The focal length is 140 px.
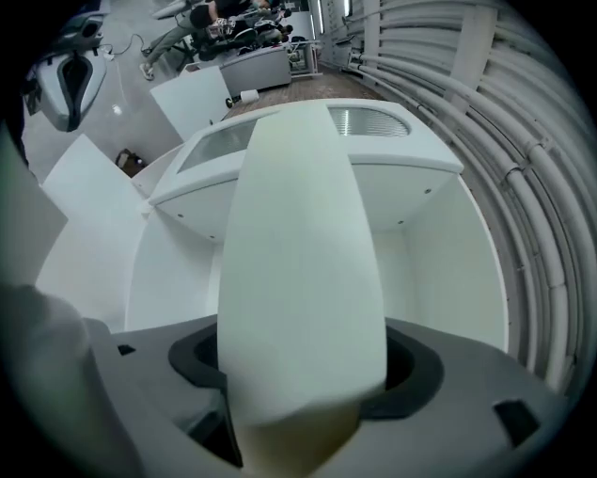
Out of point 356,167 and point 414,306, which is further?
point 414,306

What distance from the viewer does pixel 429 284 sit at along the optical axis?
25.5 cm

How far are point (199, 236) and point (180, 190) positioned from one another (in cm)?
20.2

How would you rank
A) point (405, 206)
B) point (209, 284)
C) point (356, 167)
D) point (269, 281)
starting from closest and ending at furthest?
point (269, 281) < point (356, 167) < point (405, 206) < point (209, 284)

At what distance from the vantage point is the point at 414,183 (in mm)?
209

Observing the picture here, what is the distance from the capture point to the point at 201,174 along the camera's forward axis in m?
0.207

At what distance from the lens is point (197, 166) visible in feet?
0.716

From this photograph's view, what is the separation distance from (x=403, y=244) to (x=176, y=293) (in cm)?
63.5

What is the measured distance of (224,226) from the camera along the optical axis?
35.4 cm

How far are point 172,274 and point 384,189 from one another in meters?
0.512

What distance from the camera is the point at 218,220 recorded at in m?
0.326

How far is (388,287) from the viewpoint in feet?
1.069

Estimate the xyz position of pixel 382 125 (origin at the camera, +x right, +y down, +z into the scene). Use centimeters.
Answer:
(16.4, -22.3, 21.0)

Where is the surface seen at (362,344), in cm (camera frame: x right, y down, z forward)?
(2.5, 4.2, 4.6)

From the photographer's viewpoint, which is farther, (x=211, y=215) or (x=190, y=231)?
(x=190, y=231)

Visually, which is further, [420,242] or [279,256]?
[420,242]

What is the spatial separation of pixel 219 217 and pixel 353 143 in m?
0.318

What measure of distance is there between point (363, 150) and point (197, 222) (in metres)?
0.397

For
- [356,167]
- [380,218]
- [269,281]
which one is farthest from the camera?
[380,218]

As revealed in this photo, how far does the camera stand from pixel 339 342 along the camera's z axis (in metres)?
0.047

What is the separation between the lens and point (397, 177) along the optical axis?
20.1 cm

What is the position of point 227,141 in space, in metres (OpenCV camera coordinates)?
(-0.155, -0.211, 0.253)

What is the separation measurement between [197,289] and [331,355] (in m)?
0.457
